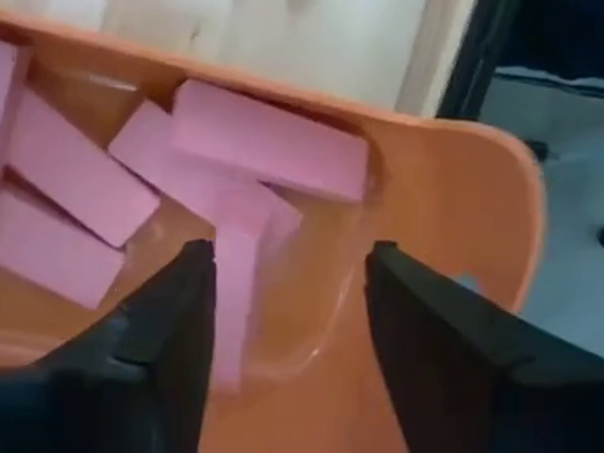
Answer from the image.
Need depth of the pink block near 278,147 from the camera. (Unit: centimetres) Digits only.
17.6
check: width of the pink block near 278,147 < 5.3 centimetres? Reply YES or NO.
YES
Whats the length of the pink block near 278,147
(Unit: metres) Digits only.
0.072
